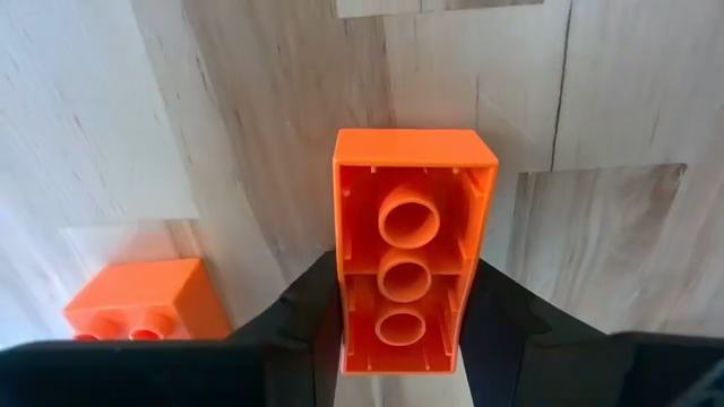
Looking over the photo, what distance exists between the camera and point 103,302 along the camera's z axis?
9.7cm

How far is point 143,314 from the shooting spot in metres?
0.097

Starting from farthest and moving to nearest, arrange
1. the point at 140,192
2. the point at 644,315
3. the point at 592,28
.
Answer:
the point at 644,315 → the point at 140,192 → the point at 592,28

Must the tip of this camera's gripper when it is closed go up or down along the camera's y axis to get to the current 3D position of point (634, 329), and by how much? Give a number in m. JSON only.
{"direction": "down", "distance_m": 0.023}

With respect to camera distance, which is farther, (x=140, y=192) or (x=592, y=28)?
(x=140, y=192)

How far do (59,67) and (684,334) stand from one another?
0.655 ft

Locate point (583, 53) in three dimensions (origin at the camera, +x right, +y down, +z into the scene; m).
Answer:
(0.049, -0.034, 0.081)

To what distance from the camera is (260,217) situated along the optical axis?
10.3 cm

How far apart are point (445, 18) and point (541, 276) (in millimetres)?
80

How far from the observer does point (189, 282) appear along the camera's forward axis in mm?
103

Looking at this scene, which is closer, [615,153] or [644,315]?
[615,153]

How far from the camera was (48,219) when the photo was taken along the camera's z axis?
0.104 meters

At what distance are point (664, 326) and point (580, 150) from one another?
0.252 ft

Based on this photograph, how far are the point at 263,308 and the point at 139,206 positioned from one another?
0.157 feet

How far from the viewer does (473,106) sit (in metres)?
0.087

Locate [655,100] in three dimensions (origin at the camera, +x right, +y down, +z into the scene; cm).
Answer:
(6.9, -2.5, 8.6)

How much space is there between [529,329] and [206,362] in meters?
0.053

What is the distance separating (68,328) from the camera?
125 mm

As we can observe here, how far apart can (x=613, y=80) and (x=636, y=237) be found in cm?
4.8

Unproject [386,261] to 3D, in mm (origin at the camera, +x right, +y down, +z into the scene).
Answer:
(5, 12, 81)

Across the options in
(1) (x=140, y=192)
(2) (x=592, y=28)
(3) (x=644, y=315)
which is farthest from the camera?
(3) (x=644, y=315)

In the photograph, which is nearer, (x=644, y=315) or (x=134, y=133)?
(x=134, y=133)

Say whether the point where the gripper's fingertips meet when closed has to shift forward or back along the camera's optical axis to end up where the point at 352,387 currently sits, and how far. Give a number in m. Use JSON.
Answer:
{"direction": "forward", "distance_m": 0.028}

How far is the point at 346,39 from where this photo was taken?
0.264ft

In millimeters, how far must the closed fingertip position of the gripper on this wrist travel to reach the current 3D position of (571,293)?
56

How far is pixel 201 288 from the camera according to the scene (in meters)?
0.108

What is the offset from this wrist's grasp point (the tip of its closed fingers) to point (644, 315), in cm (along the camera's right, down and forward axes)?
(8.2, 1.7, 1.0)
